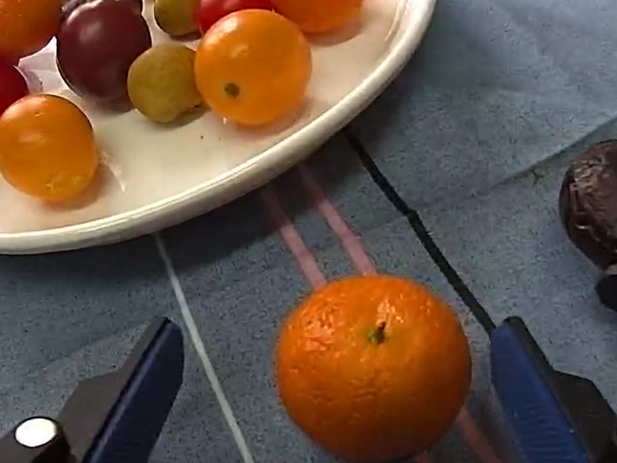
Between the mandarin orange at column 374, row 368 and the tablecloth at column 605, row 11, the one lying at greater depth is the tablecloth.
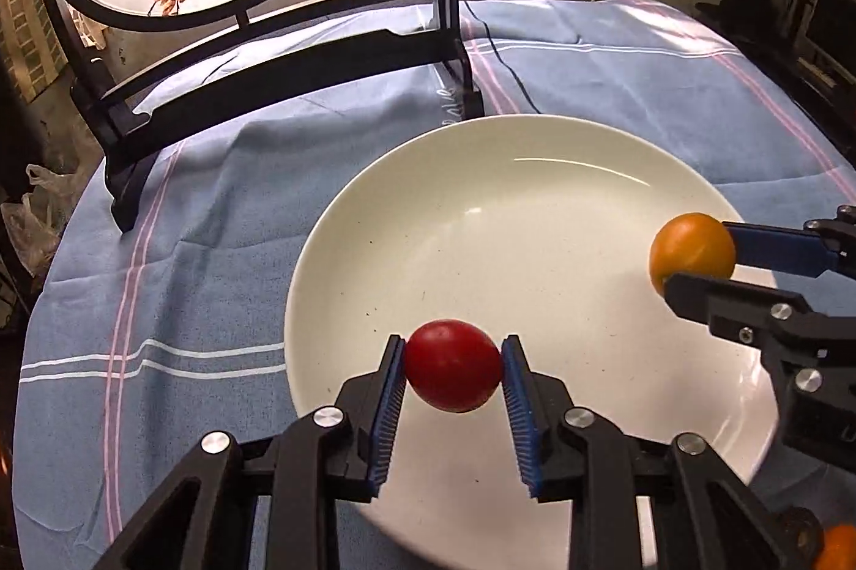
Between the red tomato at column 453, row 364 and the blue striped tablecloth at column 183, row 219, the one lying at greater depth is the blue striped tablecloth.
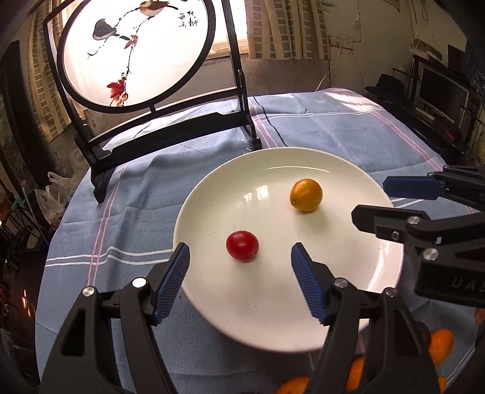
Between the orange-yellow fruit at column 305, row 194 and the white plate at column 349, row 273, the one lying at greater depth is the orange-yellow fruit.
